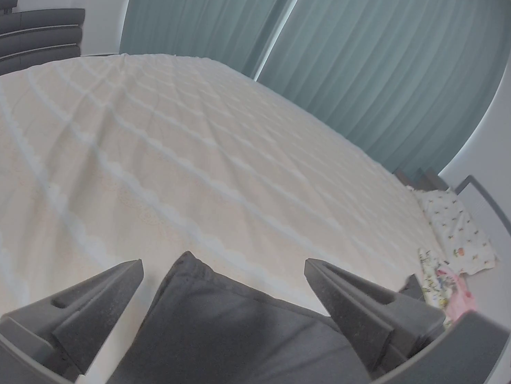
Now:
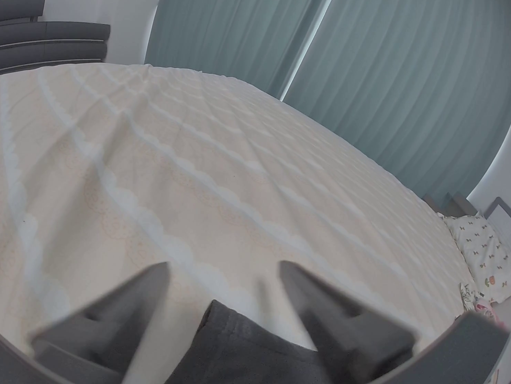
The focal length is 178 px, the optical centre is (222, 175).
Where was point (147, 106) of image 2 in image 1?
[125, 97]
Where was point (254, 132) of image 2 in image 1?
[216, 113]
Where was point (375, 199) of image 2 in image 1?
[328, 168]
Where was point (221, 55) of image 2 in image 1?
[197, 34]
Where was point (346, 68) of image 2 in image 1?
[319, 47]
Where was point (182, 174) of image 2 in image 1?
[152, 149]
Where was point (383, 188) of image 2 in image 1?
[343, 160]
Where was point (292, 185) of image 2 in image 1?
[241, 155]
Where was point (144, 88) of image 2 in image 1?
[121, 79]
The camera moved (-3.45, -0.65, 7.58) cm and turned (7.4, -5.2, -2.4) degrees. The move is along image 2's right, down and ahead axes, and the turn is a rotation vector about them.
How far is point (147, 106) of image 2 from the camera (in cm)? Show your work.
Same point in image 1: (125, 97)
Lens distortion: too large to triangulate
Estimated depth ≈ 26.7 cm
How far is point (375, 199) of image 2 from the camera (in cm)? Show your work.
Same point in image 1: (328, 168)
Lens distortion: too large to triangulate
Estimated depth ≈ 33.8 cm
